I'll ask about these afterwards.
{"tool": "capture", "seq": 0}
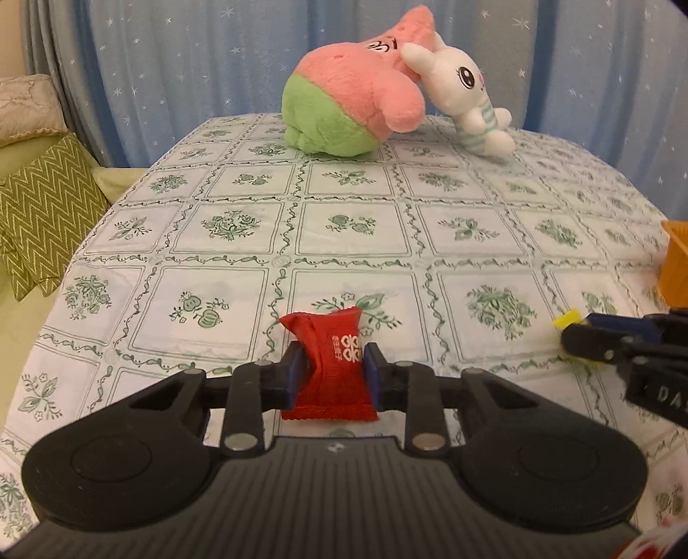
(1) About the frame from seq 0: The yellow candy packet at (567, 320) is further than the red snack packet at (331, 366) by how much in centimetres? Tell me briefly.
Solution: My estimate is 2.2 cm.
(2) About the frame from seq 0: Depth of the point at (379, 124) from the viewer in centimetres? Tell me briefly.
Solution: I'd estimate 29.3 cm.
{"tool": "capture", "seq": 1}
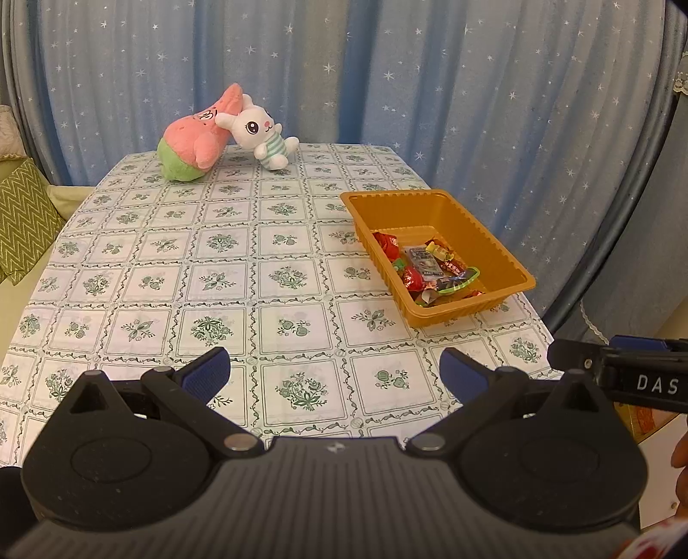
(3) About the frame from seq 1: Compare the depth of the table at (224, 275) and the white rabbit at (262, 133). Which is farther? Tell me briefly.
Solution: Looks like the white rabbit.
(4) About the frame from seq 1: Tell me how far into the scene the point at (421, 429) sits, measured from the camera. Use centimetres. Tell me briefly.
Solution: I'd say 28.9 cm.
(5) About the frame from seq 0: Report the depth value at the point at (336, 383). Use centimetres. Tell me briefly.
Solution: The depth is 13.2 cm.
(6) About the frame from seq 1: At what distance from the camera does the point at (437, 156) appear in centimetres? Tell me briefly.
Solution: 95.4 cm from the camera.
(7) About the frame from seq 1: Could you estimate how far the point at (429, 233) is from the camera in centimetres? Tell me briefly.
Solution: Depth: 55.6 cm.
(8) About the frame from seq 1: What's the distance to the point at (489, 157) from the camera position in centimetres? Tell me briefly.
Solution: Roughly 88.6 cm.
